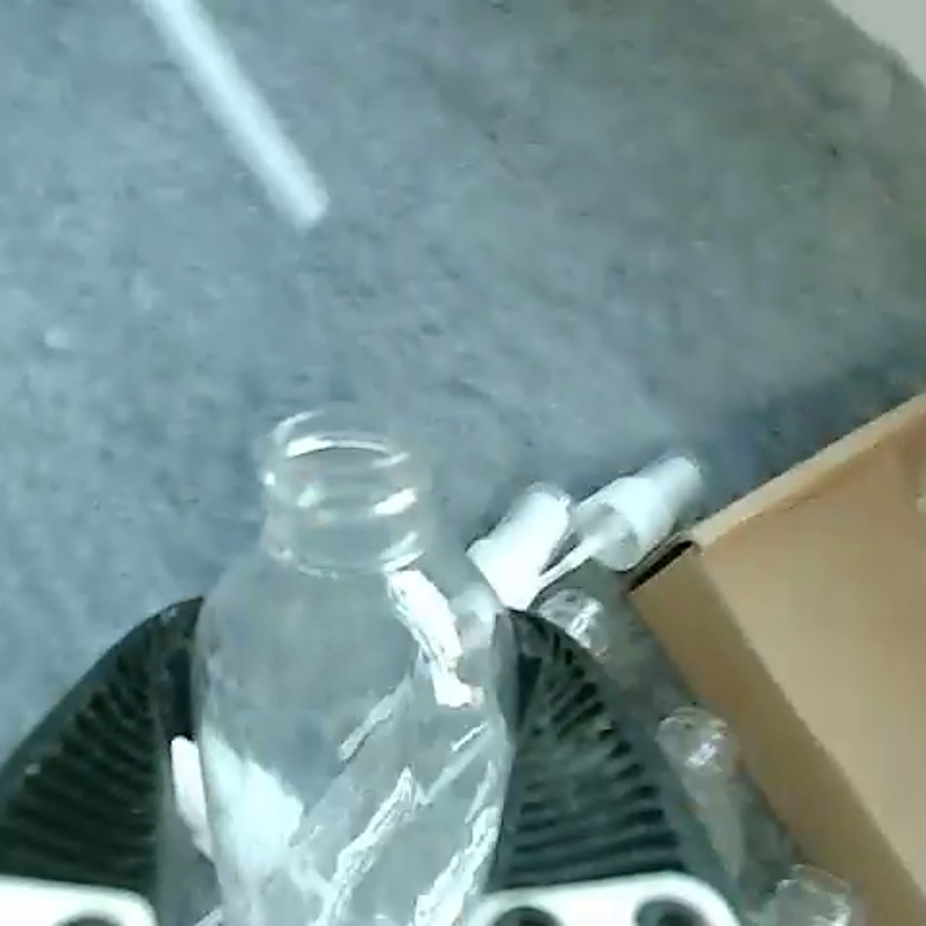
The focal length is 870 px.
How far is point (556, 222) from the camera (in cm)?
31.5
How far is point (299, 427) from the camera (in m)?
0.261
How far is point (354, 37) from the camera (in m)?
0.342
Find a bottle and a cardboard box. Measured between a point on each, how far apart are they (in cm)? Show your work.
Bottle: pixel (290, 660), depth: about 11.4 cm
Cardboard box: pixel (813, 612), depth: about 25.9 cm
Offset across the image: about 14.1 cm
Depth offset = 25.9 - 11.4 = 14.5 cm
Total distance = sqrt(offset across the image^2 + depth offset^2) = sqrt(14.1^2 + 14.5^2) = 20.2 cm
